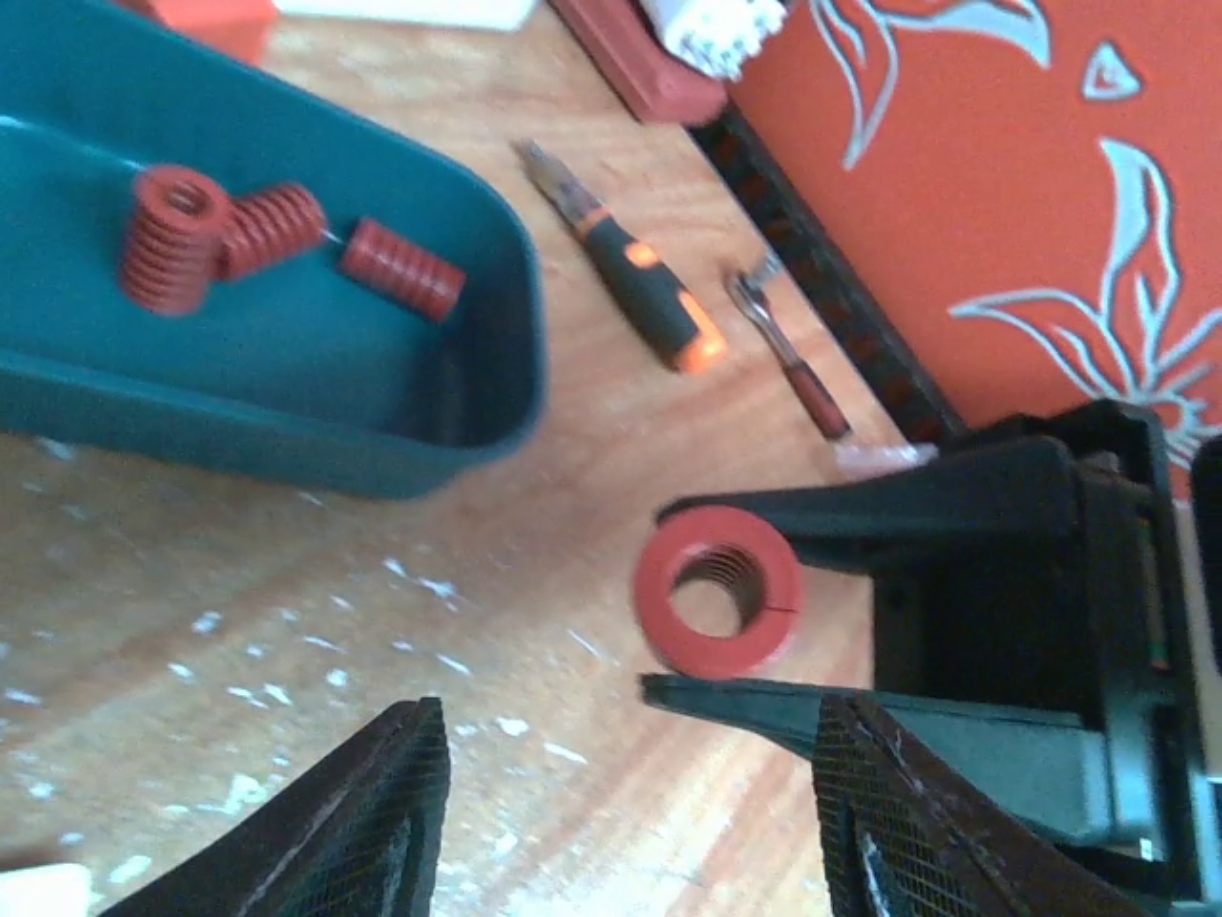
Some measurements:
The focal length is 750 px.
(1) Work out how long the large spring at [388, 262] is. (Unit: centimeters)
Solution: Estimated 5.4 centimeters.
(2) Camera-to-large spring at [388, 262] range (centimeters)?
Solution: 34.7 centimeters from the camera.
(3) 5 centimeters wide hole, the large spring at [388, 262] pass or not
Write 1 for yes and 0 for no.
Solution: 1
